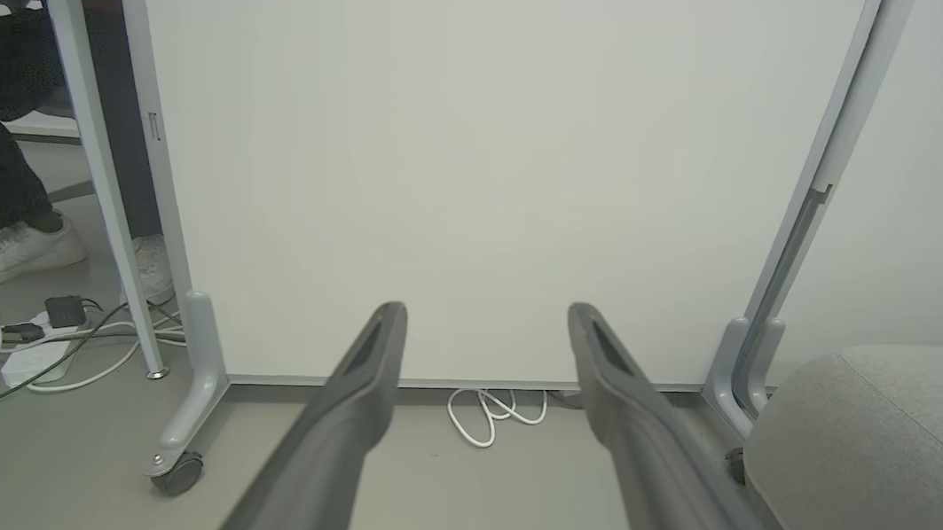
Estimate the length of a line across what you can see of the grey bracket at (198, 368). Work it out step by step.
True span ≈ 23.3 cm
Edges: (179, 457), (212, 307)
Span in pixels = sqrt((212 - 179)^2 + (457 - 307)^2) = 154 px
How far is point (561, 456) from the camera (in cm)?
78.1
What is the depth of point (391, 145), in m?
0.619
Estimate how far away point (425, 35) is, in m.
0.561
